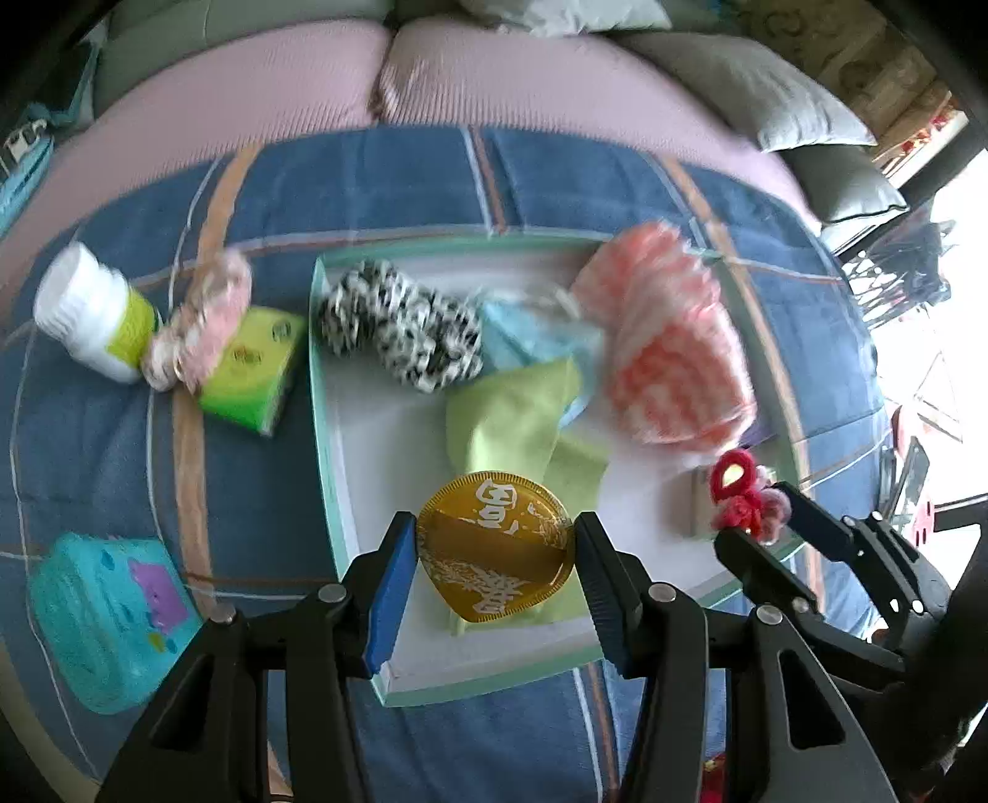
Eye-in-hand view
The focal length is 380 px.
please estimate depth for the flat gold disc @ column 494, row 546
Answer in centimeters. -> 11.0 cm
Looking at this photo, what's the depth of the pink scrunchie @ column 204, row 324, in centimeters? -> 15.4 cm
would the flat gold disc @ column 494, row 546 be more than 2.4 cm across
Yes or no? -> Yes
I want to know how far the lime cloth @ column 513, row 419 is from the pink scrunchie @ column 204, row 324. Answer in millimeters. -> 172 mm
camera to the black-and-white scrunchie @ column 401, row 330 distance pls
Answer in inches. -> 6.2 in
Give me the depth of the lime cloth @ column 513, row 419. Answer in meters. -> 0.173 m
